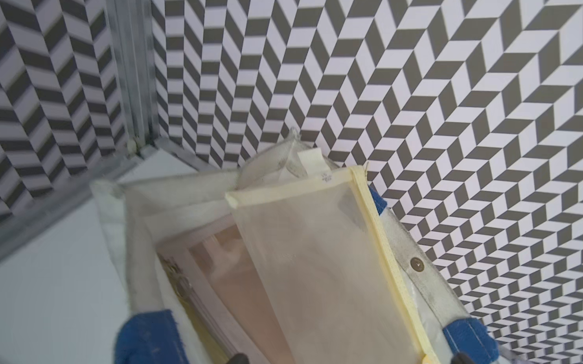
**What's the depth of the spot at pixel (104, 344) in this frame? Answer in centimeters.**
30.6 centimeters

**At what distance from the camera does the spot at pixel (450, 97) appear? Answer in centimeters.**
27.7 centimeters

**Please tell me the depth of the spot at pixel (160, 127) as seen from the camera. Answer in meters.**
0.494 meters

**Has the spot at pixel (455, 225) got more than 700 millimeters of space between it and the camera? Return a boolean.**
false

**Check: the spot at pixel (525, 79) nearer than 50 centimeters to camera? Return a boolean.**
true

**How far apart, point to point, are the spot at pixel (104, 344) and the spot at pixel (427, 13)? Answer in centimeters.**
46.5 centimeters

